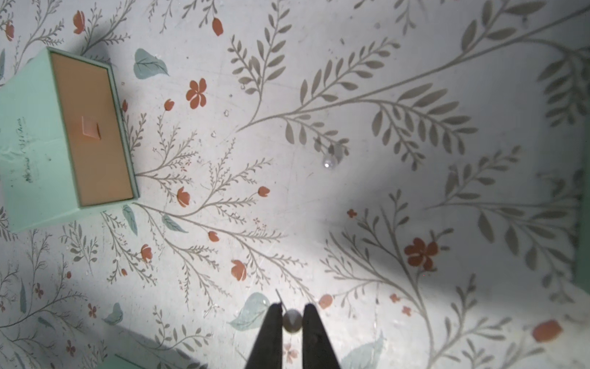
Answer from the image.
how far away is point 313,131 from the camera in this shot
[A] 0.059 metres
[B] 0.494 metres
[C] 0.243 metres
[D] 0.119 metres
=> [D]
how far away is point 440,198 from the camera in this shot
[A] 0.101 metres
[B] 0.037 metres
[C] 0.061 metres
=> [A]
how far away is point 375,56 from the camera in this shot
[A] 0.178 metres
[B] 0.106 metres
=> [B]
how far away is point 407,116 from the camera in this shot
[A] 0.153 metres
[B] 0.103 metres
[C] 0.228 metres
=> [B]
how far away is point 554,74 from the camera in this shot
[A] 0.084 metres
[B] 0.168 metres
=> [A]
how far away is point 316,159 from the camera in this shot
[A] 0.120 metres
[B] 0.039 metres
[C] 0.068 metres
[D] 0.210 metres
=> [A]
